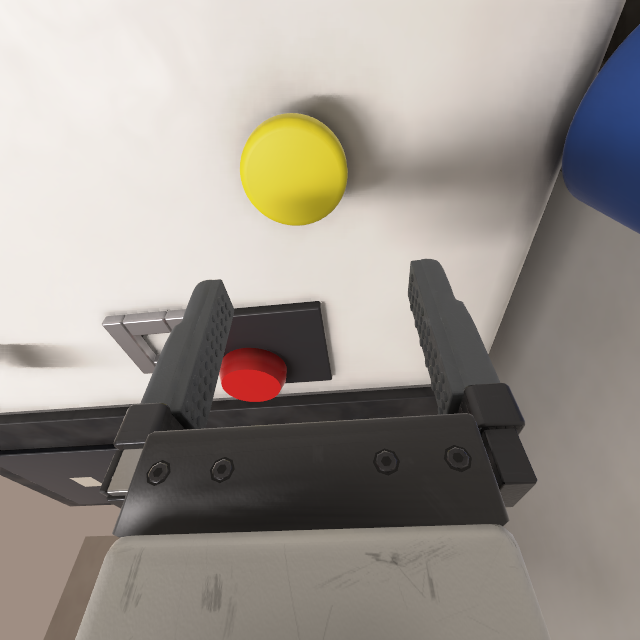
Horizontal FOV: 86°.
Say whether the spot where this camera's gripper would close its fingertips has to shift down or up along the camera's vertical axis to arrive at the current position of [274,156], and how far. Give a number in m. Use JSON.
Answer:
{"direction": "up", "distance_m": 0.061}

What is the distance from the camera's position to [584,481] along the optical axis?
38.3 centimetres

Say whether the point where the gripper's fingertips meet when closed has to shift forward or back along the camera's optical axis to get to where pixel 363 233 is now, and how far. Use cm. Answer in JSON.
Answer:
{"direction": "forward", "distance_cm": 9.1}

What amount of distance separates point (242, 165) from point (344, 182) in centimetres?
4.9

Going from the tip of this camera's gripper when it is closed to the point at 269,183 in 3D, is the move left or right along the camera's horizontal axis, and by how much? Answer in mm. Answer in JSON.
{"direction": "left", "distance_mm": 23}

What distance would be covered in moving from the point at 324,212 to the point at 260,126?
0.048 m

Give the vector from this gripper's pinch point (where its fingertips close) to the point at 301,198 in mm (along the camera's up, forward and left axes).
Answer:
(48, 39, 8)

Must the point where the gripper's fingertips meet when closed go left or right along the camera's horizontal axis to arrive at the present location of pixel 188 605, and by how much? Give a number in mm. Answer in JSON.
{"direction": "left", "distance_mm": 19}

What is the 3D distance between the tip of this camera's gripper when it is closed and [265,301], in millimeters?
141

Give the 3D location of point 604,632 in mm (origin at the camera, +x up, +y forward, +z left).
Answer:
(-342, 371, -311)

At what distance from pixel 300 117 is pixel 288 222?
0.049 m

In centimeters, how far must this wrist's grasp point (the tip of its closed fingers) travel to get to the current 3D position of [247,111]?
10.6

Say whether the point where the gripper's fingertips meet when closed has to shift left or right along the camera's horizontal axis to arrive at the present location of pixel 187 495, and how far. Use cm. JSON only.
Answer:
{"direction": "left", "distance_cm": 2.3}

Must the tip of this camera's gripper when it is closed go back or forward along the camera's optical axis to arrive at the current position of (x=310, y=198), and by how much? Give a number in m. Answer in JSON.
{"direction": "forward", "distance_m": 0.039}

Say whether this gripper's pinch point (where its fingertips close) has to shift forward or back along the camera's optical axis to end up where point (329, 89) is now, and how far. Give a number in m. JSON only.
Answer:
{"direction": "forward", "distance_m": 0.034}

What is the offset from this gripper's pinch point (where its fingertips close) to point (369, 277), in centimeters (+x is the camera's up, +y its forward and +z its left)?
(1.8, 11.7, -3.7)

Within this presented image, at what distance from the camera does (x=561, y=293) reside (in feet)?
1.298

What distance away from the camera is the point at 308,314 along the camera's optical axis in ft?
0.864

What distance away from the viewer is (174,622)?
1.97 inches

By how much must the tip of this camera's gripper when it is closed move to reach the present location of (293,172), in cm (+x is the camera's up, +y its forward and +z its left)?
(5.6, 2.9, 1.1)
